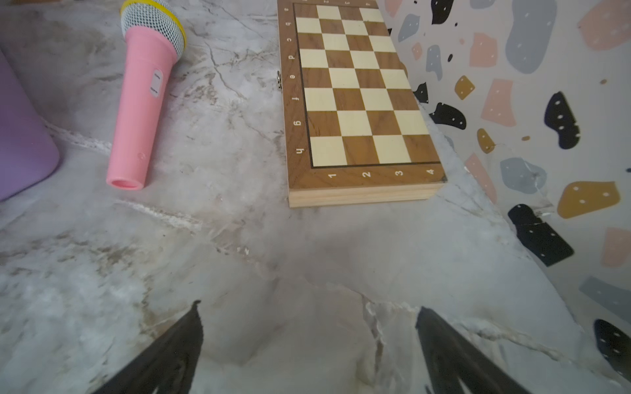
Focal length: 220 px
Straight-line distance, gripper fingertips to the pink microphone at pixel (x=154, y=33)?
Around 251 mm
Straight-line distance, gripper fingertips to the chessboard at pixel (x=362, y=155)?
Around 117 mm
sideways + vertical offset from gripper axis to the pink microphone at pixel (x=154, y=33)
140 mm to the left, 121 mm up
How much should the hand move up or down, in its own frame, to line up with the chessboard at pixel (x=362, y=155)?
38 mm up
